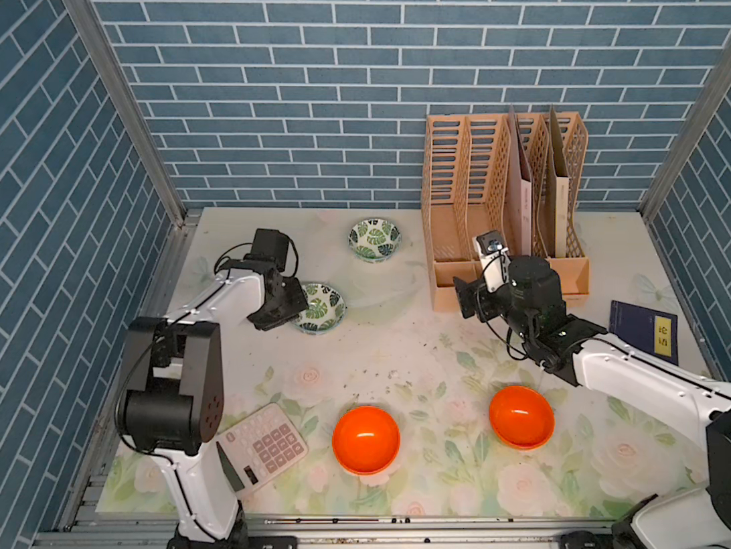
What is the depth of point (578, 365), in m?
0.615
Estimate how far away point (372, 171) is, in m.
1.181
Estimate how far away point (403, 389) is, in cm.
93.9
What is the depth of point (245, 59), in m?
0.963
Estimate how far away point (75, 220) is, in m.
0.873
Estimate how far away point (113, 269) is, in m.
0.994
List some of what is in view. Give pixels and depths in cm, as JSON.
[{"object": "beige desk file organizer", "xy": [486, 175], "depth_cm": 116.7}, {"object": "pink calculator", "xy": [256, 447], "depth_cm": 84.7}]
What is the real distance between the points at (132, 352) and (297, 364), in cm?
47.9
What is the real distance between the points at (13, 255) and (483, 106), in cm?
87.2
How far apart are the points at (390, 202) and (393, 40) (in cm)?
42.4
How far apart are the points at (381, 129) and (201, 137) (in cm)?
40.4
